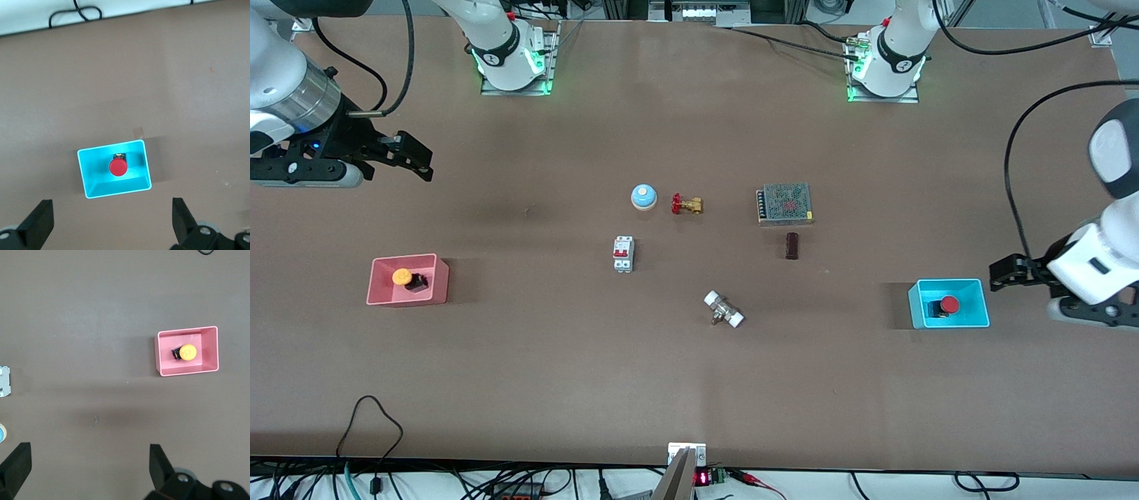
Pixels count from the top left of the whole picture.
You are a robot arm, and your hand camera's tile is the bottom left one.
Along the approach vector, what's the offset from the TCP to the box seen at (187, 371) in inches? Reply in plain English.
It's 13.7 inches.

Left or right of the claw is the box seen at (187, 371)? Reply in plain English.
Easy: right.

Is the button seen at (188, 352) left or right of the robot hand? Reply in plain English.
Confirmed: right.

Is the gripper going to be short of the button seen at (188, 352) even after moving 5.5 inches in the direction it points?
Yes.

